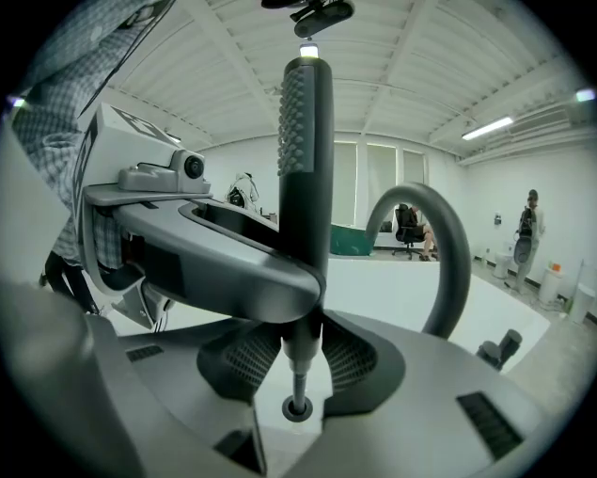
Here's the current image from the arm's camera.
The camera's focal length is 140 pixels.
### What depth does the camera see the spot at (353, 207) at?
approximately 319.7 centimetres

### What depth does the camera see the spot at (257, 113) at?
approximately 241.6 centimetres

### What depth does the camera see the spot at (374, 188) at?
approximately 297.9 centimetres

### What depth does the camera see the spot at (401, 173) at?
approximately 273.4 centimetres

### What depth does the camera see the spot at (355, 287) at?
approximately 55.7 centimetres

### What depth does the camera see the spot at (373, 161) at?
approximately 283.7 centimetres

